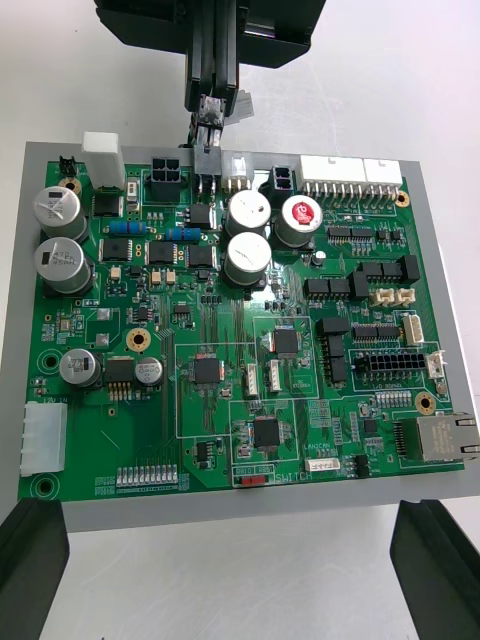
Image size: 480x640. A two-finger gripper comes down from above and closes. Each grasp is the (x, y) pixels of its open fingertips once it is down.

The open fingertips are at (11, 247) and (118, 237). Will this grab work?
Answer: Yes

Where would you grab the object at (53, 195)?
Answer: [[14, 251], [116, 243]]

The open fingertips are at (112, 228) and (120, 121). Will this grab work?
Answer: Yes

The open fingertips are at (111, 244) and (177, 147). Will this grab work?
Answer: No

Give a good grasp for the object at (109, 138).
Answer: [[79, 154], [135, 188]]

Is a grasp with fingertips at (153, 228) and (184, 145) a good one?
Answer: Yes

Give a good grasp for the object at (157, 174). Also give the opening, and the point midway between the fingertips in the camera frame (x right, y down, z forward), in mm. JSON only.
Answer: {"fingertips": [[162, 145], [173, 224]], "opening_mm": 41, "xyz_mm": [-29, -61, 173]}

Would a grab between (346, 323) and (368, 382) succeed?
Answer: No

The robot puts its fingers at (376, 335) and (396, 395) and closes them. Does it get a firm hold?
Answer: Yes

